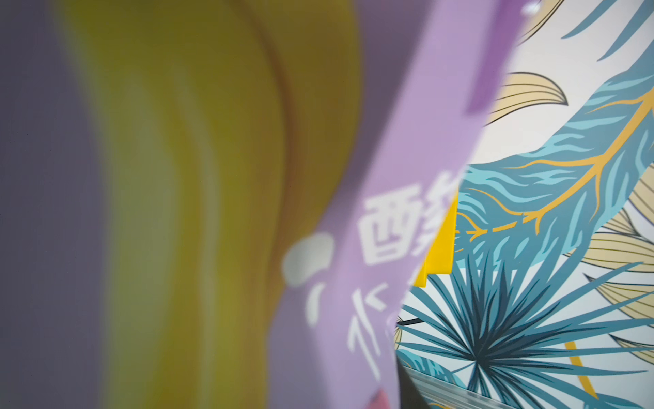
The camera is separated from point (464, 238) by 490 millimeters.
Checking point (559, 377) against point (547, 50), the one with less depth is point (547, 50).
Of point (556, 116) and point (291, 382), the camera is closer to point (291, 382).
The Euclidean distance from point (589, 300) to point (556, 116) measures 326 millimeters.
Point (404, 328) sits 611 millimeters from the camera.
